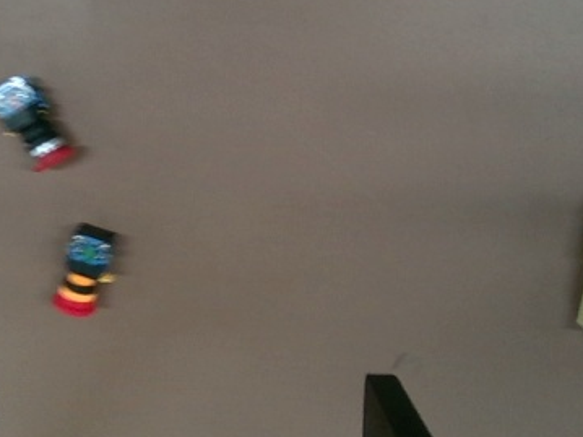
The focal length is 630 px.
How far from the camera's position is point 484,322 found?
0.62m

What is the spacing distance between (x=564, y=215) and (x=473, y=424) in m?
0.22

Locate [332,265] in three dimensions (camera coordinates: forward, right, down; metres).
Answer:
(0.587, 0.035, 0.042)

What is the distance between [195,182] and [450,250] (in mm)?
240

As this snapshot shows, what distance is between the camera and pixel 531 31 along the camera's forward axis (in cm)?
54.4

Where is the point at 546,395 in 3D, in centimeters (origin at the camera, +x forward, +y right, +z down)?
(65.1, 24.3, 16.9)

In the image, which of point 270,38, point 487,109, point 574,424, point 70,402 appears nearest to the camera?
point 270,38

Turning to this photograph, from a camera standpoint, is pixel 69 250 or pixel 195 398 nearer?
pixel 69 250

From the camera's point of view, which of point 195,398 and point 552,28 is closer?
point 552,28

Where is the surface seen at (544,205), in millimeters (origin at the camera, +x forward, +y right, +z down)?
(593, 225, -13)

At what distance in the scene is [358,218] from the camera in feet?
1.89

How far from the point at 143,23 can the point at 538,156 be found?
0.36 metres

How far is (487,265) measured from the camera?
0.60 m

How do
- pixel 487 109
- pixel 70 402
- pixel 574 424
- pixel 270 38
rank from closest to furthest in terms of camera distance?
1. pixel 270 38
2. pixel 487 109
3. pixel 70 402
4. pixel 574 424

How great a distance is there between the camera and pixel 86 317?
575 mm

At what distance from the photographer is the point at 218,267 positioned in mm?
575

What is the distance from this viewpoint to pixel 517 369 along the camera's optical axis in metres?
0.64

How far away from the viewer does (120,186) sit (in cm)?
54.2

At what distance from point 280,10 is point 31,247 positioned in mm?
304

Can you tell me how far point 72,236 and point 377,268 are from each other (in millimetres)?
279

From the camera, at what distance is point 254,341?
23.67 inches

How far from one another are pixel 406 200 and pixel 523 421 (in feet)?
0.85

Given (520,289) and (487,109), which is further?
(520,289)
